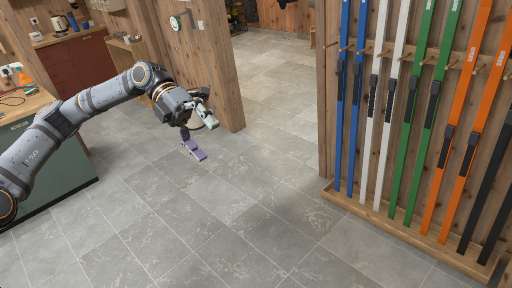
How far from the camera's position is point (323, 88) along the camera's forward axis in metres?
2.13

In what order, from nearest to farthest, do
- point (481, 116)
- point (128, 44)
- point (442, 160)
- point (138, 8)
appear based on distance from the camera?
point (481, 116), point (442, 160), point (138, 8), point (128, 44)

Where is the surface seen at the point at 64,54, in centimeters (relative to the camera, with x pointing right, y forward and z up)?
(-262.9, 432.5, 122.9)

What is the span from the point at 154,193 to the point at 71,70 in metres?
2.86

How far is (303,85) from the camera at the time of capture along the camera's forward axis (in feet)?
13.37

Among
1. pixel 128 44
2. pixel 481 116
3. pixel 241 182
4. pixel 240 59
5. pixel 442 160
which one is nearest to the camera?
pixel 481 116

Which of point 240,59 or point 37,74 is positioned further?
point 240,59

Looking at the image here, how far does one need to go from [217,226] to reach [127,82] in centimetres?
174.8

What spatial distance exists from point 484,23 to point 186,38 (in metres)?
2.52

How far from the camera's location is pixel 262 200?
8.111 feet

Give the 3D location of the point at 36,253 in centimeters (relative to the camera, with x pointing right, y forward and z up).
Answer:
(-162.5, 233.2, -81.1)

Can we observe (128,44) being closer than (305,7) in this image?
Yes

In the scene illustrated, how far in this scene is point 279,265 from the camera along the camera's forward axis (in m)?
1.99

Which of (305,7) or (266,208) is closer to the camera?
(266,208)

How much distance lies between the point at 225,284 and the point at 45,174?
1767 millimetres

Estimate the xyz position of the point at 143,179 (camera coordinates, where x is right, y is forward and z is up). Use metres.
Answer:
(-1.033, 2.894, -0.326)

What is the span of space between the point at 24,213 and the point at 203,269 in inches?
64.73

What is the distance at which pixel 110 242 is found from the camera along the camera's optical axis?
91.53 inches

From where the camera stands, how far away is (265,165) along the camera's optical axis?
2826mm

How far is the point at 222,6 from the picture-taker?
106.45 inches

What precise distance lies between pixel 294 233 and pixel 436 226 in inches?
35.39

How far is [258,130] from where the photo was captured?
130.86 inches

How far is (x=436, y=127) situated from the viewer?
169.9 cm
